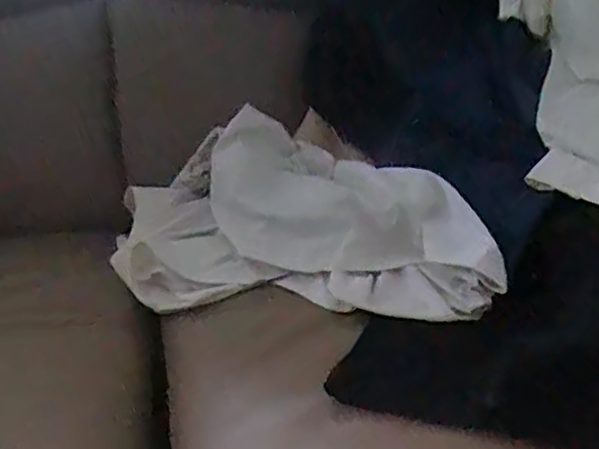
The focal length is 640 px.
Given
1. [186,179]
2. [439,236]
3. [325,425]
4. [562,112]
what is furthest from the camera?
[186,179]

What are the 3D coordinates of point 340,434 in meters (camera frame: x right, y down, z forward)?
(0.028, 0.144, 0.441)

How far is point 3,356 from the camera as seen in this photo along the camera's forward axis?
0.65m

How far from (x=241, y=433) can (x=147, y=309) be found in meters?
0.20

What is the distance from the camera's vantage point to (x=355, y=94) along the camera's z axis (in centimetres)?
79.5

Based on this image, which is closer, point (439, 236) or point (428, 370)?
point (428, 370)

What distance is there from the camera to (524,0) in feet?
2.33

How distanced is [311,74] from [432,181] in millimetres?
232

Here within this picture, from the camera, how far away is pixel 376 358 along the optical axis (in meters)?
0.49

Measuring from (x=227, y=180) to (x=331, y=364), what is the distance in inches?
9.92

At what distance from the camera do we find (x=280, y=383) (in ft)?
1.65

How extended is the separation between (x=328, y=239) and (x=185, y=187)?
0.23 meters

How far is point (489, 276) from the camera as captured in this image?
0.54 meters

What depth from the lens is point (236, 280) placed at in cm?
64.5

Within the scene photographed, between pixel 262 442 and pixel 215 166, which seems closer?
pixel 262 442

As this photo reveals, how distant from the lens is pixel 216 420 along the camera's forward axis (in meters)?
0.49

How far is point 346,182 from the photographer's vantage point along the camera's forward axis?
26.24 inches

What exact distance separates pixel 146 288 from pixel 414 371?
29.5 centimetres

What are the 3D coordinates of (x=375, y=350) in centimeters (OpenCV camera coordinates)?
(5.9, 9.8, 50.1)

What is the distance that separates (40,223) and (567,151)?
0.60m

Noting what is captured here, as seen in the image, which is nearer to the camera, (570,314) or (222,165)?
(570,314)

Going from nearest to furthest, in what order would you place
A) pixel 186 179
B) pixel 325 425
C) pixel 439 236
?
pixel 325 425 < pixel 439 236 < pixel 186 179

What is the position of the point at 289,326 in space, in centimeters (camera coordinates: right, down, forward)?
(-0.9, 9.0, 57.0)
